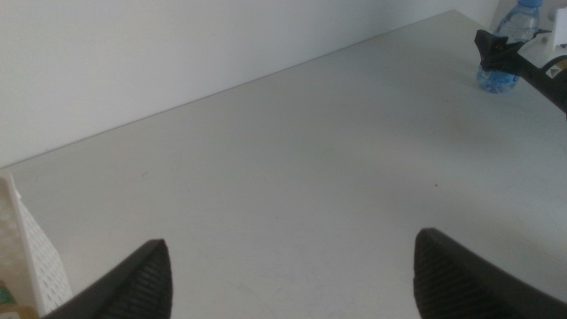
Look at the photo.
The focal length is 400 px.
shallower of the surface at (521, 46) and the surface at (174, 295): The surface at (174, 295)
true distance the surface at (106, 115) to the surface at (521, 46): 64 cm
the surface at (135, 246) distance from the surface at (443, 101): 52 cm
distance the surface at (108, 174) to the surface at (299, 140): 29 cm
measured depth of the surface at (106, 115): 63 cm
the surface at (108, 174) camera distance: 59 cm
